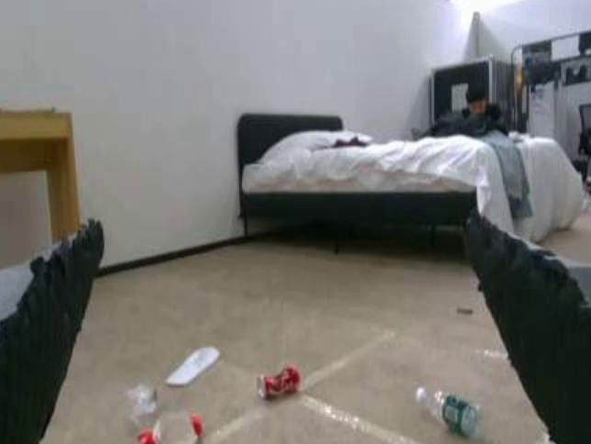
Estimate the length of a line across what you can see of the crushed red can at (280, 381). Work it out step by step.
True size ≈ 13.0 cm
Edge pixels: (257, 387), (300, 376)
Size in pixels = √((300 − 257)² + (387 − 376)²) = 44 px
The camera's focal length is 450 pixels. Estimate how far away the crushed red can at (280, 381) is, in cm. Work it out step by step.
Depth = focal length × true size / size in pixels = 450 × 13.0 / 44 = 133.0 cm
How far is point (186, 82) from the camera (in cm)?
336.6
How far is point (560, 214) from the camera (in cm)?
313.3
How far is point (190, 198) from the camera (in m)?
3.411
